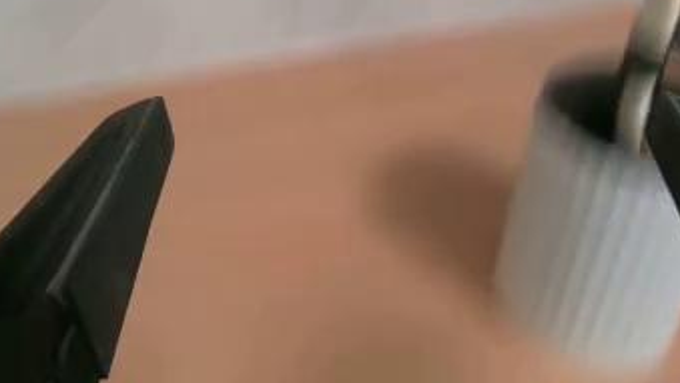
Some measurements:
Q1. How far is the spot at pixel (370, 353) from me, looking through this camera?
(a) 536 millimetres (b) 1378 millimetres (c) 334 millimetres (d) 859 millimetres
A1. (a) 536 millimetres

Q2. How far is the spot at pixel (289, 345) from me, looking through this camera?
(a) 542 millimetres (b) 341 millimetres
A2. (a) 542 millimetres

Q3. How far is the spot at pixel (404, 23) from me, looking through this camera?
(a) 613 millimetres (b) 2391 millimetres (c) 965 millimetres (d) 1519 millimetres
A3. (c) 965 millimetres

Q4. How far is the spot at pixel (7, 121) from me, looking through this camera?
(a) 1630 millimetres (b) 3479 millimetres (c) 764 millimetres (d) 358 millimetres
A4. (c) 764 millimetres

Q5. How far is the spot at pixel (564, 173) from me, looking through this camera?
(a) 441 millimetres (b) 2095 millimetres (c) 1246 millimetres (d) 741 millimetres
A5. (a) 441 millimetres

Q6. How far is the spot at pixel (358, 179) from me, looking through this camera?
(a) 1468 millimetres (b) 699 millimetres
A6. (b) 699 millimetres

